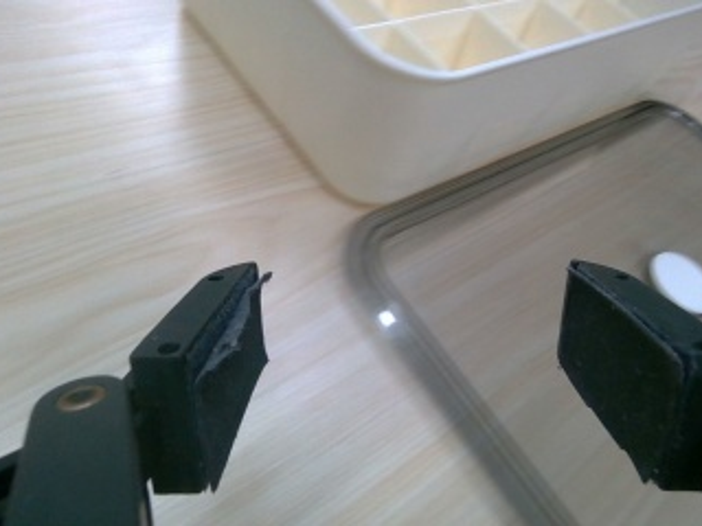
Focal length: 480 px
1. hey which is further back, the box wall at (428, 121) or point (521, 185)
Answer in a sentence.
Depth comparison of the box wall at (428, 121) and point (521, 185): the farther is point (521, 185).
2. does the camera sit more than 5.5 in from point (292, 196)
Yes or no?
yes
